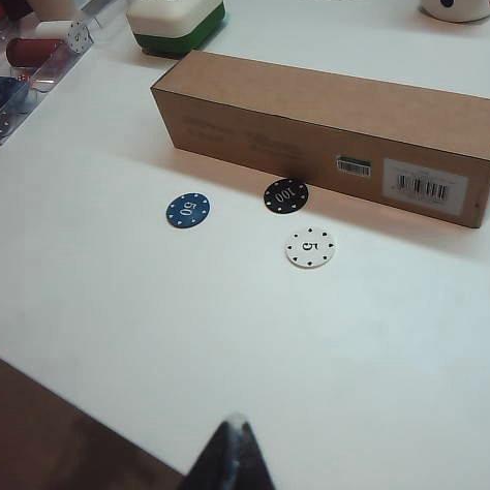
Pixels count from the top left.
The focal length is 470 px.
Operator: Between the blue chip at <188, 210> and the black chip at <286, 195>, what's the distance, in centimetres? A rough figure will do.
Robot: 9
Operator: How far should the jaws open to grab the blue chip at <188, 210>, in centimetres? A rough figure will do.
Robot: 4
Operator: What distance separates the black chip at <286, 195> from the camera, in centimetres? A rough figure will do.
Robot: 40
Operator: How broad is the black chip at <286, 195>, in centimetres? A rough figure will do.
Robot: 4
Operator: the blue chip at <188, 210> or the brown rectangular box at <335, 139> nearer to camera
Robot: brown rectangular box
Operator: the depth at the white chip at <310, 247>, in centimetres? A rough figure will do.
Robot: 37
